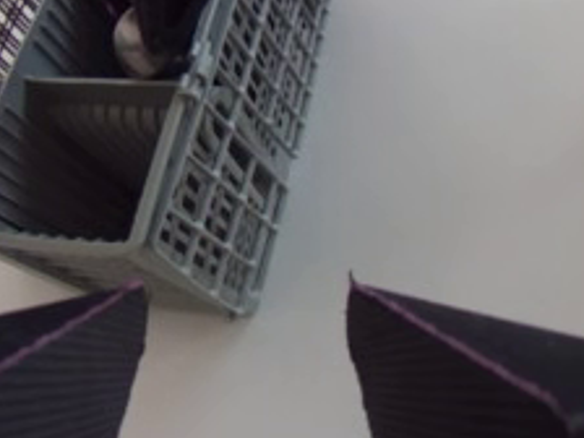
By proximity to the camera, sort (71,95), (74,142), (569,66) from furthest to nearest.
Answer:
(569,66) > (74,142) > (71,95)

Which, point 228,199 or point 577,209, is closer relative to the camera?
point 228,199

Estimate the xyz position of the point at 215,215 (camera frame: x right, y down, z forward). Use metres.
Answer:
(-0.026, -0.001, 0.198)

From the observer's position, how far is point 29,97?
19.7 cm

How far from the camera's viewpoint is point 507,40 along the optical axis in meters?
0.279

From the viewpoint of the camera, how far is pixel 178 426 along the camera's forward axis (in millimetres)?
255

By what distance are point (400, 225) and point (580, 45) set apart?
0.437ft

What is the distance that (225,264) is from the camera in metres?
0.212

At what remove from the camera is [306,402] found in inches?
9.69

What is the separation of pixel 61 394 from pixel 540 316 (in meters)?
0.213

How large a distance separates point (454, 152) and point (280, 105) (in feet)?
0.281

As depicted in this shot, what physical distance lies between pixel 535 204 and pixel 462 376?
205 mm

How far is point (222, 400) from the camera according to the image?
25.4 cm

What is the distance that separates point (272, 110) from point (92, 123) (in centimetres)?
7.3

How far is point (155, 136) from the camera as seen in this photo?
204mm

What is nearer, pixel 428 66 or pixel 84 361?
pixel 84 361

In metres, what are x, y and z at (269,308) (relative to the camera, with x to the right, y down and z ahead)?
(-0.010, 0.041, 0.264)

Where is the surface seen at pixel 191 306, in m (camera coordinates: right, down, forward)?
(-0.043, 0.039, 0.256)

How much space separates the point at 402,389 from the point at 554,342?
0.086ft

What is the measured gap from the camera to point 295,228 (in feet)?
0.898

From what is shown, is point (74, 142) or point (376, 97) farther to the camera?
point (376, 97)

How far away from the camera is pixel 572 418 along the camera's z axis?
0.046 m

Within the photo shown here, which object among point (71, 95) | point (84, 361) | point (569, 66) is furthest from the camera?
point (569, 66)
